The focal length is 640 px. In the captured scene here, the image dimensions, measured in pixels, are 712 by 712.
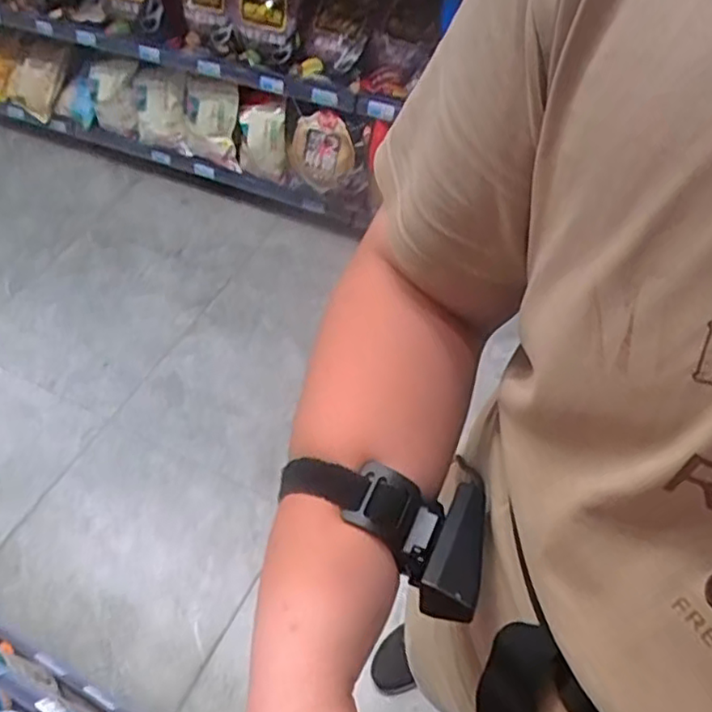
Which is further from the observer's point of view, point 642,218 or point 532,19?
point 532,19

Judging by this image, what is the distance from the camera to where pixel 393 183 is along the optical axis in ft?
1.209

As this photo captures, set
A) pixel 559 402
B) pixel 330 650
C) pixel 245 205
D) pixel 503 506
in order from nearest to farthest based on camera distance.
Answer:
pixel 559 402
pixel 330 650
pixel 503 506
pixel 245 205

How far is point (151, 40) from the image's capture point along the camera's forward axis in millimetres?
1754

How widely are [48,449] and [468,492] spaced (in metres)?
1.615

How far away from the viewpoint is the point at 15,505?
168.1 centimetres

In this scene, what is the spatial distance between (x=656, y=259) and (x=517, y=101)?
93mm

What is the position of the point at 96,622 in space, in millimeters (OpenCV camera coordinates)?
(-581, 598, 1429)

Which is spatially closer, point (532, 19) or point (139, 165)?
point (532, 19)

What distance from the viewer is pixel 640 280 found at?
0.219 metres

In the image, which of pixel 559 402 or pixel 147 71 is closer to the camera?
pixel 559 402

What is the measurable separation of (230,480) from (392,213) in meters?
1.395

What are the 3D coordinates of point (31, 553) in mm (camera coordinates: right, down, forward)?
(-791, 482, 1552)

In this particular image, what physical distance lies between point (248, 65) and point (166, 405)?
0.967 metres

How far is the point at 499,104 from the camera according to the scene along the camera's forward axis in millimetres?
269

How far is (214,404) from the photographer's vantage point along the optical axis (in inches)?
69.13

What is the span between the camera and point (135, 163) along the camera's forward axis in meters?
2.416

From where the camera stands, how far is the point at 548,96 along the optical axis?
24.5 cm

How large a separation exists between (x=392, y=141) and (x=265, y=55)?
154.7 centimetres

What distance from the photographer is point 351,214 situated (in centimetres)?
204.5

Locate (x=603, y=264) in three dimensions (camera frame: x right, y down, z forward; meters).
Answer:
(0.090, -0.033, 0.231)

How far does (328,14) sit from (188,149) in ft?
2.414

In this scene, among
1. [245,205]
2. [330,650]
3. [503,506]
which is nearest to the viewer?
[330,650]
